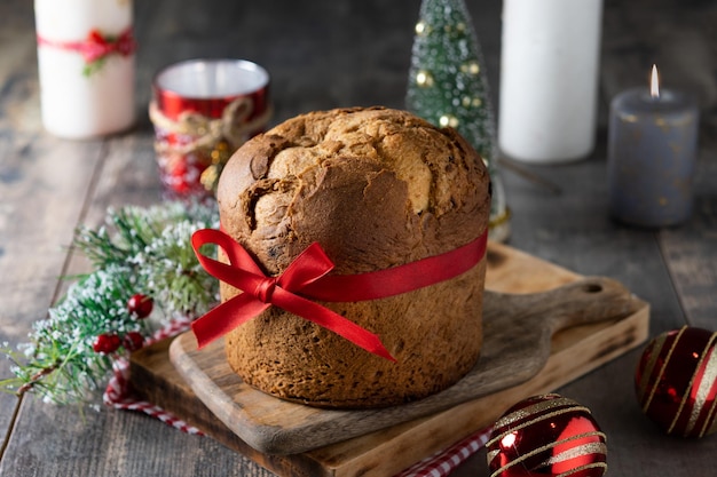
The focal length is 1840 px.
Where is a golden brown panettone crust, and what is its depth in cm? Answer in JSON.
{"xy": [360, 231], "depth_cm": 95.0}
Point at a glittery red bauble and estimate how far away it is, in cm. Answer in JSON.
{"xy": [679, 381], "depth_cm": 100.2}
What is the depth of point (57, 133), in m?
1.464
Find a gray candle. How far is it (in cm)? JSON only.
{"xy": [652, 156], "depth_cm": 127.6}
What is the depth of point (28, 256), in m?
1.258
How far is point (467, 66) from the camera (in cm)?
123.5
